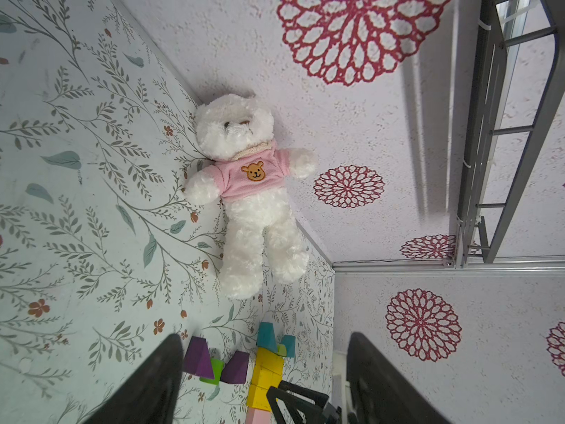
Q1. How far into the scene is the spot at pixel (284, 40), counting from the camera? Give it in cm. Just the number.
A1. 34.2

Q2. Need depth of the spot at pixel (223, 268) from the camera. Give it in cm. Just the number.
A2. 35.3

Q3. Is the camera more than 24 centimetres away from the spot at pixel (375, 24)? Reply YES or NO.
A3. YES

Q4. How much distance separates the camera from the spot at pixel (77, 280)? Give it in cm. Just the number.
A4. 22.3

